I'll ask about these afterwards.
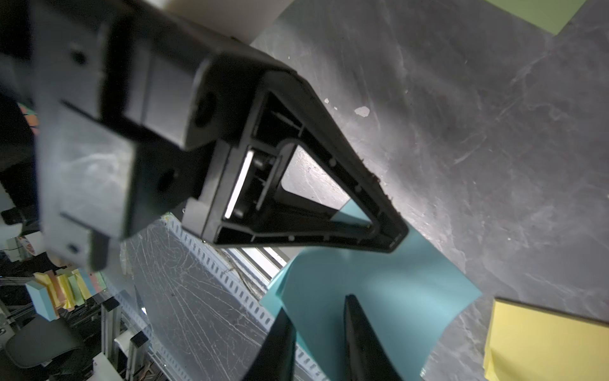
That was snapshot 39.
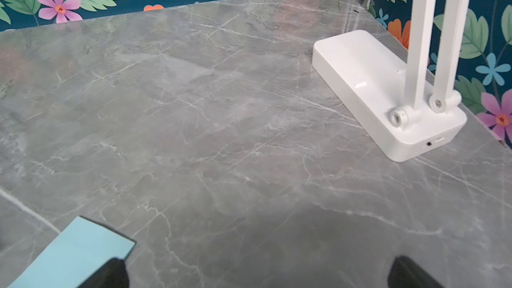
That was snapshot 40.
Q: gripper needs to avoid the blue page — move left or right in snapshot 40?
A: right
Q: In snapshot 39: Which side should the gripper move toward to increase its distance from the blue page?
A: left
